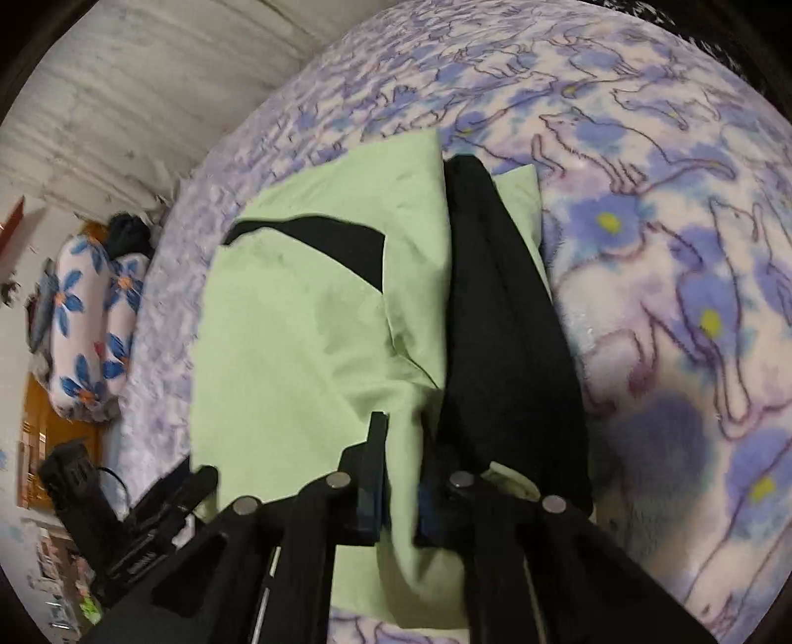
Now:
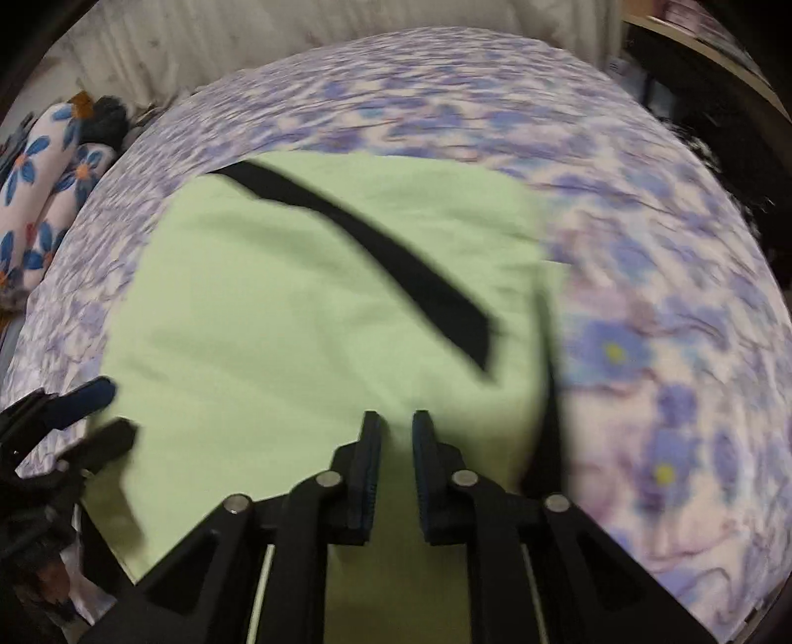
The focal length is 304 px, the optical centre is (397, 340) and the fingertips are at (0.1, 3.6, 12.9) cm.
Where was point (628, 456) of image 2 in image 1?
[659, 314]
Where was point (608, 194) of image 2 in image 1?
[562, 89]
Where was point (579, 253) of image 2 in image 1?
[549, 150]
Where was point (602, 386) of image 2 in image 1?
[604, 255]
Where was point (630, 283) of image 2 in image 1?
[607, 154]
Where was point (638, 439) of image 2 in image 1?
[664, 293]
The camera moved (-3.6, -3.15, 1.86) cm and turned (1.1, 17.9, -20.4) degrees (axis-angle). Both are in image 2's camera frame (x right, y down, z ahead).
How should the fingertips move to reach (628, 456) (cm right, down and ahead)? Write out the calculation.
Match in image 1: (659, 314)
Lens distortion: too large to triangulate
Estimated depth ≈ 10.9 cm
Right of the camera ≈ 11.4 cm
Down from the camera ≈ 5.6 cm
Offset = (right, down, depth) - fingertips = (11.4, 5.6, 10.9) - (0.1, 3.6, 12.9) = (11.3, 2.0, -2.0) cm
Would closing now pinch that exact spot? no
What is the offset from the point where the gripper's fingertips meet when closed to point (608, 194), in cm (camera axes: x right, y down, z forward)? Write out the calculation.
Match in image 1: (562, 89)
Lens distortion: too large to triangulate
Estimated depth ≈ 19.7 cm
Right of the camera ≈ 18.7 cm
Down from the camera ≈ -13.0 cm
Offset = (right, down, depth) - fingertips = (18.7, -13.0, 19.7) - (0.1, 3.6, 12.9) = (18.6, -16.6, 6.8) cm
Would closing now pinch that exact spot? no
